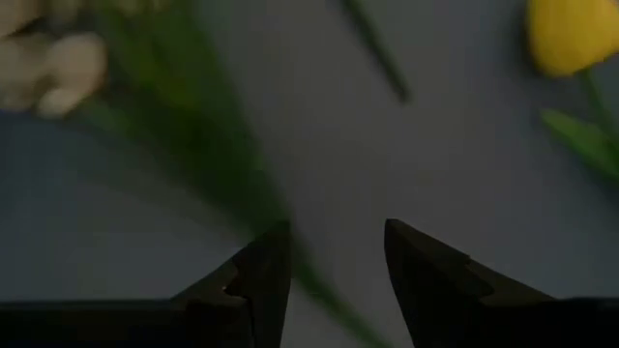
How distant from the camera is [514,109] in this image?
0.165 m

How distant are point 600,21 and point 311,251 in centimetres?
16.4

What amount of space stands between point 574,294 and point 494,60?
0.143 meters

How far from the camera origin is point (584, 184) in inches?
6.82

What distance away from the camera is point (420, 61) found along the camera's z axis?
159 mm

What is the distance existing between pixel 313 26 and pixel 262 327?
0.448ft

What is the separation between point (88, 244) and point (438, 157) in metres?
0.185

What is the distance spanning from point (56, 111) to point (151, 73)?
0.154 ft

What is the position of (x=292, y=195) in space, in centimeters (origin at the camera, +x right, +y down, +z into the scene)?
(-1.0, 1.0, 16.1)

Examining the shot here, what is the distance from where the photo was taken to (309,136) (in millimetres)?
159

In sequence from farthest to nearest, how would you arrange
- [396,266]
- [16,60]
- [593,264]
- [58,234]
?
[593,264] → [58,234] → [16,60] → [396,266]

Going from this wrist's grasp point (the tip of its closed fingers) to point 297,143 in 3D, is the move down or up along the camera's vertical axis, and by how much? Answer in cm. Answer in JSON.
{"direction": "up", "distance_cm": 3.6}

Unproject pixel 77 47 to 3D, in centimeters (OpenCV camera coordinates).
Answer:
(-9.8, -5.4, 13.0)

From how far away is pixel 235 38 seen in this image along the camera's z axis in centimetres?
15.1

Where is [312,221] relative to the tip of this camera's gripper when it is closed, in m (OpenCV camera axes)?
(-0.009, 0.004, 0.054)

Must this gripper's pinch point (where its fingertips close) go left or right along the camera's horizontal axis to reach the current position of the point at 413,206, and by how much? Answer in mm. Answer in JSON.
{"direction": "right", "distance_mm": 44}

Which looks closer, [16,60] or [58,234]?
[16,60]

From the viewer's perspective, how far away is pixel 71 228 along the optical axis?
15.4 centimetres

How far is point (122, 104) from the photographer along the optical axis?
0.141 meters

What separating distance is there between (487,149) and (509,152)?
0.041 feet

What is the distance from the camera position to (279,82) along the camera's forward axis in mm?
155

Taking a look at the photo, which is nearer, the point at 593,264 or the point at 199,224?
the point at 199,224

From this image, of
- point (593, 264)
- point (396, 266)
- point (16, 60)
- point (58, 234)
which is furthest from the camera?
point (593, 264)

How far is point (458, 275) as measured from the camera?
6.5cm

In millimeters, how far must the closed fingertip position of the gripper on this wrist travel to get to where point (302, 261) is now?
64

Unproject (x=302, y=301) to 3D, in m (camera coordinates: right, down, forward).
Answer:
(-0.005, 0.067, 0.168)
